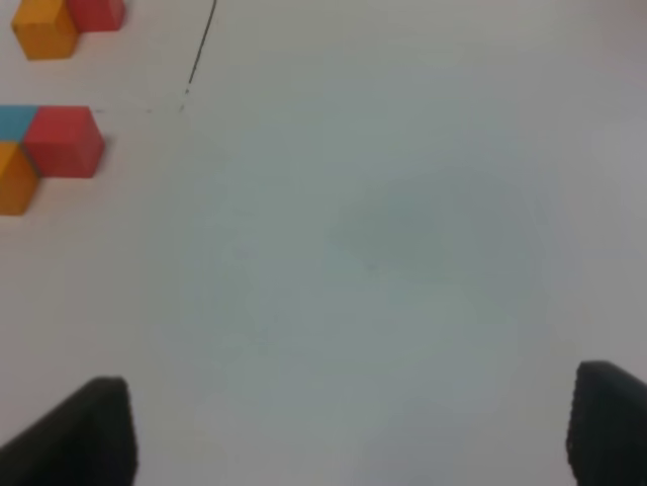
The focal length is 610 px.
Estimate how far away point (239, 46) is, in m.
0.536
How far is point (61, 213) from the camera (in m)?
0.431
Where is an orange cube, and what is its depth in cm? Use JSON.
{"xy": [43, 27], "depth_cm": 50.2}
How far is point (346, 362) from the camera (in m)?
0.355
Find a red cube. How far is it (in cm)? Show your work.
Position in the image: (64, 144)
Edges: (22, 142), (103, 142)
Size in the image = 103 - 22 = 81 px
Real size ≈ 5.6 cm
Distance from the camera = focal length · real size / size in the image = 610 · 5.6 / 81 = 42.2 cm
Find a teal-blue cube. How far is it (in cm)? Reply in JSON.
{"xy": [16, 118], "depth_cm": 43.5}
